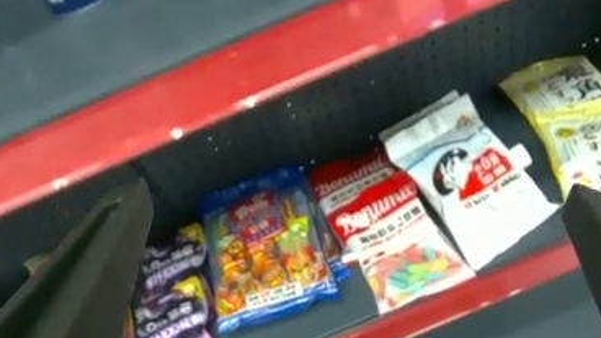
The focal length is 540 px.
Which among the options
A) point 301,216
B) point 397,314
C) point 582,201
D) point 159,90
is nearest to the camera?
point 582,201

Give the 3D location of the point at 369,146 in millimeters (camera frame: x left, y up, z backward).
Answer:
(-110, 33, -844)

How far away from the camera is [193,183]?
0.812 m

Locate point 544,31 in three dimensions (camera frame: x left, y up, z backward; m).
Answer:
(-0.363, 0.201, -0.808)

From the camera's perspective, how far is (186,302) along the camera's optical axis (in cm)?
73.2

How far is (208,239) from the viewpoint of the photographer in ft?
2.528

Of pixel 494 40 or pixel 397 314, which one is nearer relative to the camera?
pixel 397 314

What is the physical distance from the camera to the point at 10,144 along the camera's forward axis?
37.0cm

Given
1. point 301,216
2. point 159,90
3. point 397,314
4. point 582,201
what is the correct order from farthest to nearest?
point 301,216, point 397,314, point 159,90, point 582,201

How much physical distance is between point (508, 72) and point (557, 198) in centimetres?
24.6

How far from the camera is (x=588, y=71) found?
78.9cm

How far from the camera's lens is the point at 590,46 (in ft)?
2.749

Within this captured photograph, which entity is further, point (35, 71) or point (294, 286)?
point (294, 286)

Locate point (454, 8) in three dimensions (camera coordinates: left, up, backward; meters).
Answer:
(-0.103, 0.104, -0.365)

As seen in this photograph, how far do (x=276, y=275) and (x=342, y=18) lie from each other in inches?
16.34

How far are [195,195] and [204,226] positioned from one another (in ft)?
0.198

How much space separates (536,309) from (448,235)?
0.427 m

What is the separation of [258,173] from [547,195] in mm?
410

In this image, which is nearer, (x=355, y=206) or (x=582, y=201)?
(x=582, y=201)

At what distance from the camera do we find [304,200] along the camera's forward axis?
77.3 cm

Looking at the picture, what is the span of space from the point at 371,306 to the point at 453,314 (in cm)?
10.3

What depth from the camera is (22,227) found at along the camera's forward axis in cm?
79.7

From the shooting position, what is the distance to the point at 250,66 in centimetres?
36.3
